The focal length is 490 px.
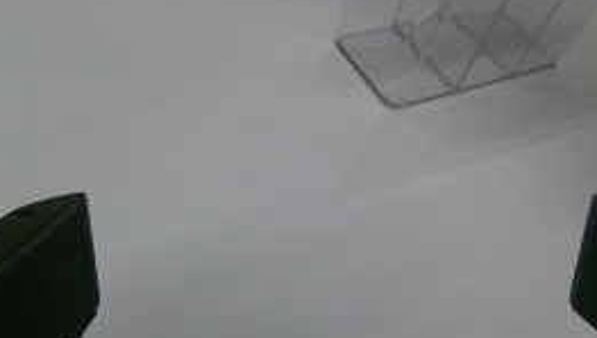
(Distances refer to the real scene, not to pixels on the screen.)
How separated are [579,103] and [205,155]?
0.687 feet

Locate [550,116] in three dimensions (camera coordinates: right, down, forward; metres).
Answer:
(0.134, -0.028, 0.263)

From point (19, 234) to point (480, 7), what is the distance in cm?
20.2

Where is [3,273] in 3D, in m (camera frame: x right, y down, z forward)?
(-0.039, 0.014, 0.064)

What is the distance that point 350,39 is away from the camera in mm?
261

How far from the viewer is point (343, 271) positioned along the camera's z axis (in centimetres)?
18.3

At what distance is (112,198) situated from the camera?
187 mm

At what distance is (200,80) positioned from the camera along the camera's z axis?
237 mm

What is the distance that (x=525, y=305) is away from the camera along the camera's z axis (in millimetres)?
187

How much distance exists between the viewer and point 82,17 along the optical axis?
0.828ft

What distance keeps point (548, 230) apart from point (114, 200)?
0.18 m

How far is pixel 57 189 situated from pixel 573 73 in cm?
28.2

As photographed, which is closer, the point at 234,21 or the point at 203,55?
the point at 203,55

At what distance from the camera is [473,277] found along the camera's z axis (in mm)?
191

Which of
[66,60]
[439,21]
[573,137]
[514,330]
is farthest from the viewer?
[573,137]

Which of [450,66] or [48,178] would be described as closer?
[48,178]

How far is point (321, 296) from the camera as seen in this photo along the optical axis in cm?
17.5

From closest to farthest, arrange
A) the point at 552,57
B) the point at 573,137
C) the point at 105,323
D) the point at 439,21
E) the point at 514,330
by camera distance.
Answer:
the point at 105,323
the point at 514,330
the point at 439,21
the point at 573,137
the point at 552,57

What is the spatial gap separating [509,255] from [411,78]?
0.09 meters

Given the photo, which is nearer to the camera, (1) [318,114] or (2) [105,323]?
(2) [105,323]

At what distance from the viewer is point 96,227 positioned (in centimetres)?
17.7

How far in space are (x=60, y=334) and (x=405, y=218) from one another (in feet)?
0.50

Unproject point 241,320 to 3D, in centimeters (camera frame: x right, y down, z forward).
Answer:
(-1.9, 5.2, 16.4)
